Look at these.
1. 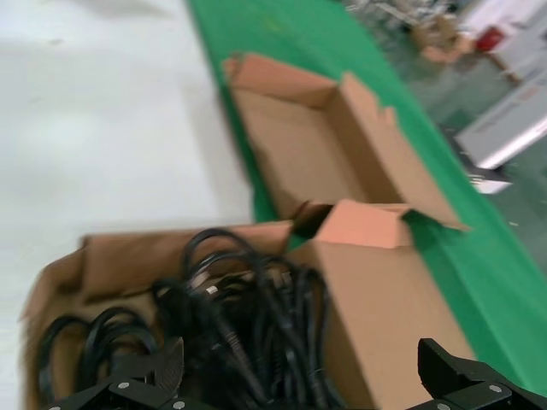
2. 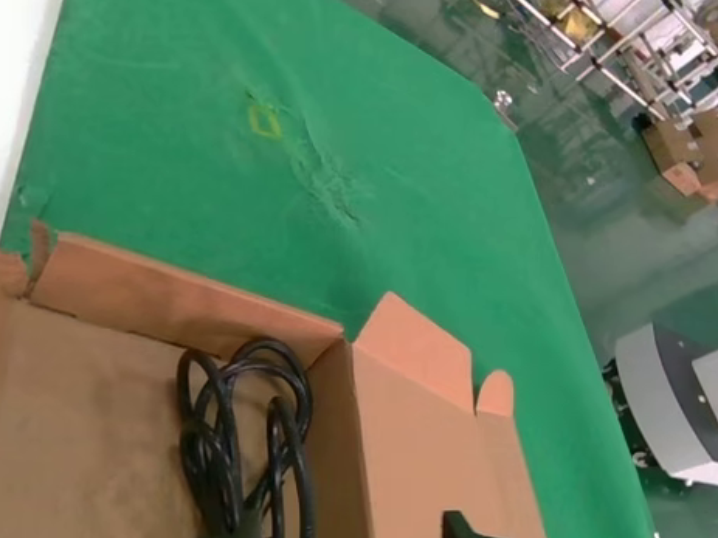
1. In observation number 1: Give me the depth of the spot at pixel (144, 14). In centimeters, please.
49.0cm
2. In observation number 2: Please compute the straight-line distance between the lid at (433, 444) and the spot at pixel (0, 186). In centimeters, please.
31.9cm
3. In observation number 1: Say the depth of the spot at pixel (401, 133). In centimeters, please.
70.0cm
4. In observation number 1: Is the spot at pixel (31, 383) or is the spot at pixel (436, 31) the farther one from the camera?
the spot at pixel (436, 31)
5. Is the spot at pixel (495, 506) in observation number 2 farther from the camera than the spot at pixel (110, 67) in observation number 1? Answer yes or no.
yes
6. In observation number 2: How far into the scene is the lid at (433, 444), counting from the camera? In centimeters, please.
41.7cm
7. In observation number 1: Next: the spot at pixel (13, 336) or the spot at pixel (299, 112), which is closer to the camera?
the spot at pixel (13, 336)
